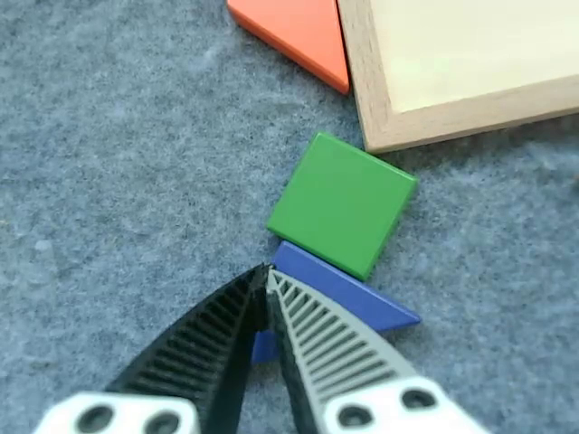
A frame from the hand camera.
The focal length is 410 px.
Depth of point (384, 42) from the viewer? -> 13.5 centimeters
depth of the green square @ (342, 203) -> 12.5 centimeters
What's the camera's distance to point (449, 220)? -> 13.0 centimeters
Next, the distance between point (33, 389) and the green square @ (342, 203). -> 12.6 centimeters
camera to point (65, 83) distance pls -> 15.1 centimeters
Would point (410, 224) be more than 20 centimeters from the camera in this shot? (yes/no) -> no
